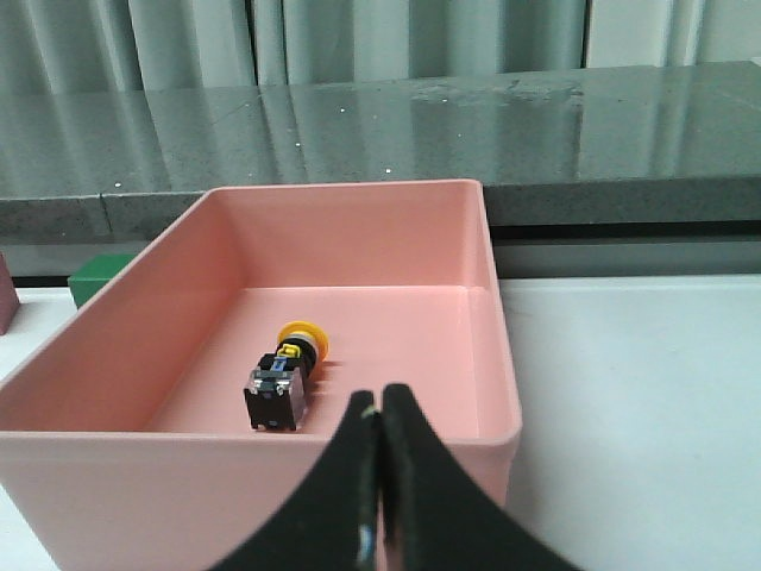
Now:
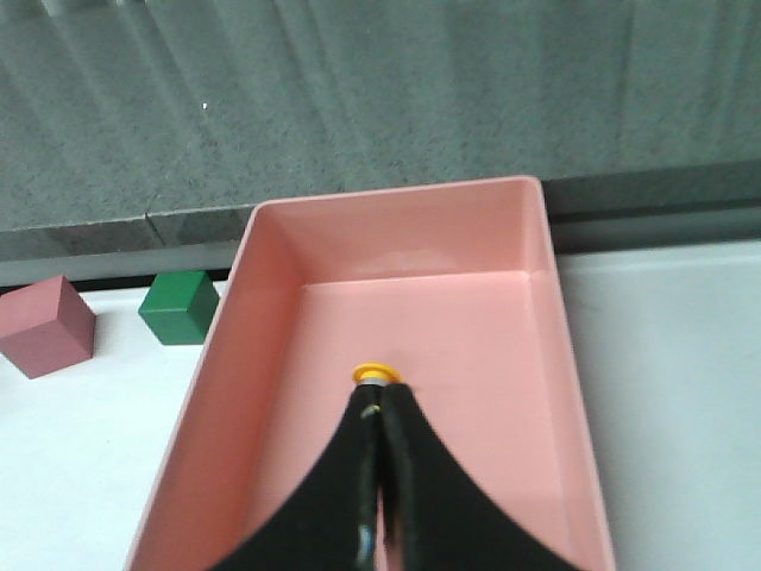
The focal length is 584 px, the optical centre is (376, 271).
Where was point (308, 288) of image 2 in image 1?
[248, 291]
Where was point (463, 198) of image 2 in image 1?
[408, 195]
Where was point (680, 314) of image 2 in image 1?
[612, 321]
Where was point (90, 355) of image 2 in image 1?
[4, 331]
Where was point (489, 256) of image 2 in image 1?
[431, 264]
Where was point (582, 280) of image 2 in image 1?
[519, 295]
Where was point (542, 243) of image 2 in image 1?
[478, 221]
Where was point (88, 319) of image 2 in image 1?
[12, 302]
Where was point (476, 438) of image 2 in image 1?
hidden
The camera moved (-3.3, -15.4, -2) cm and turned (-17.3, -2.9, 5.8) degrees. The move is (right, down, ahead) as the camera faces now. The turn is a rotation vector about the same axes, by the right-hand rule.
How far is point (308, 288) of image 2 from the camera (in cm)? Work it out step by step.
Match in image 1: (248, 291)
Lens distortion: small
Without the rotation = (248, 291) rotated by (17.3, 2.9, -5.8) degrees = (269, 124)
Shift in y = 124 - 288 = -164 px
Pixels from centre = 124 - 271 = -147 px
Depth = (focal length × move down - pixels from centre × move ahead) / shift = (584 × (-15.4) - (-147) × (-2)) / (-164) = (-8993.6 - 294) / (-164) = -9287.6 / (-164) = 56.6 cm
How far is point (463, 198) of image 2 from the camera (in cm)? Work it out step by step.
Match in image 1: (408, 195)
Lens distortion: small
Without the rotation = (408, 195) rotated by (17.3, 2.9, -5.8) degrees = (424, -3)
Shift in y = -3 - 198 = -201 px
Pixels from centre = -3 - 271 = -274 px
Depth = (focal length × move down - pixels from centre × move ahead) / shift = (584 × (-15.4) - (-274) × (-2)) / (-201) = (-8993.6 - 548) / (-201) = -9541.6 / (-201) = 47.5 cm
